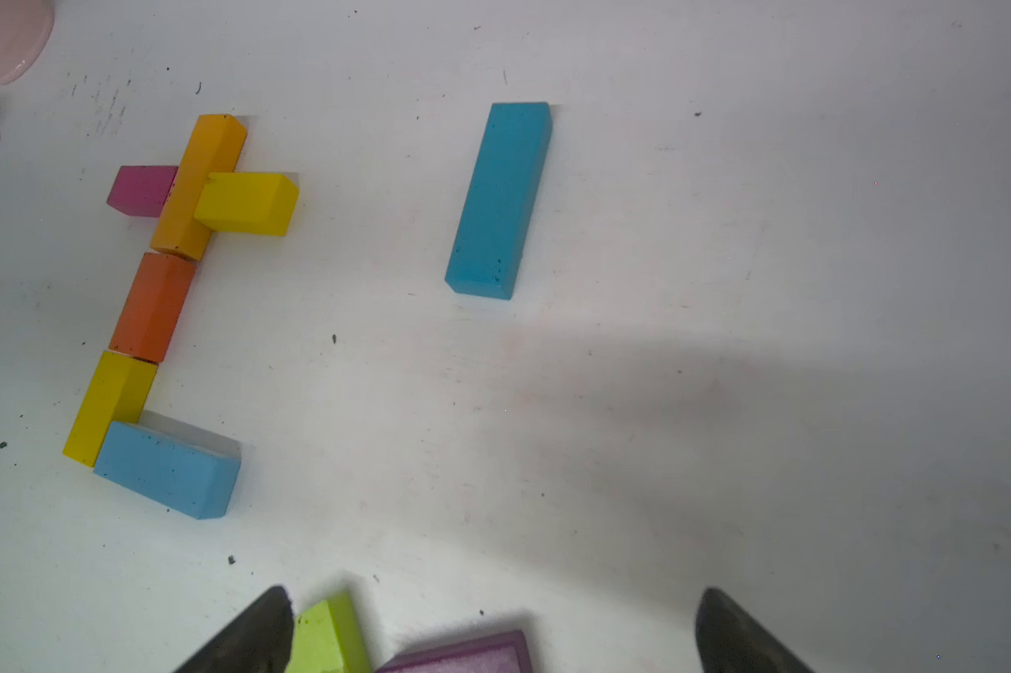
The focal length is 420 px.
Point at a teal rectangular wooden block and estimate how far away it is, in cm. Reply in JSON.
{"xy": [498, 202], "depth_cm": 19.3}
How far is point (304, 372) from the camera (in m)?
0.220
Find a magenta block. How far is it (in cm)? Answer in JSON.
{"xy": [141, 190], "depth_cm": 27.6}
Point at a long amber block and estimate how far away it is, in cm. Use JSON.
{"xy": [199, 186], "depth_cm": 26.0}
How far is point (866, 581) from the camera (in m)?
0.137
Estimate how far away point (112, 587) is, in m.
0.225
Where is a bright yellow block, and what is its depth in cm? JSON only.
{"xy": [245, 202], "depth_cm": 24.4}
